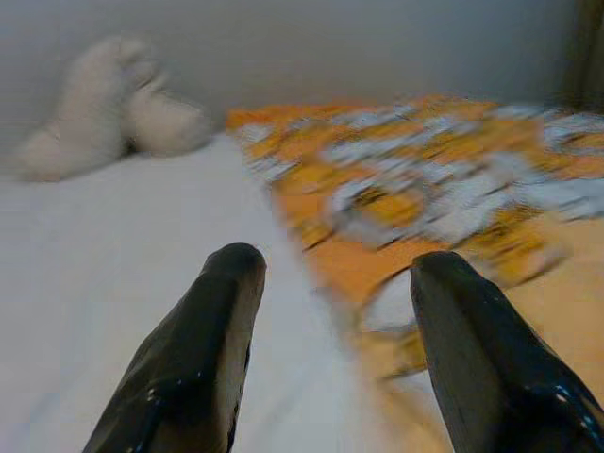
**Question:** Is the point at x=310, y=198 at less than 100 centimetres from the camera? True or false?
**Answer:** true

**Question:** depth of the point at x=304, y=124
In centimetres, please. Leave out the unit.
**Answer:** 101.9

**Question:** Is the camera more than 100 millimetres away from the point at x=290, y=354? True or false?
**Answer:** true

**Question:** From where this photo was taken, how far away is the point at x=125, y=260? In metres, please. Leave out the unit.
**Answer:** 0.526

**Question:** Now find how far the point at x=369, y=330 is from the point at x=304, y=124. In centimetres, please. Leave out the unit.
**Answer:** 77.0

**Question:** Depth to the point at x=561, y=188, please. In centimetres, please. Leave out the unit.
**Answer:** 53.1

